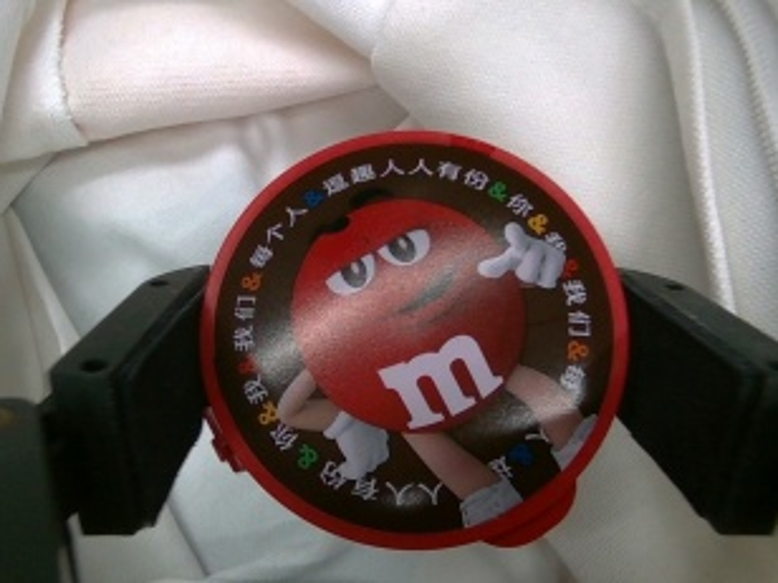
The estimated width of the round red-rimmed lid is 6.4 centimetres.
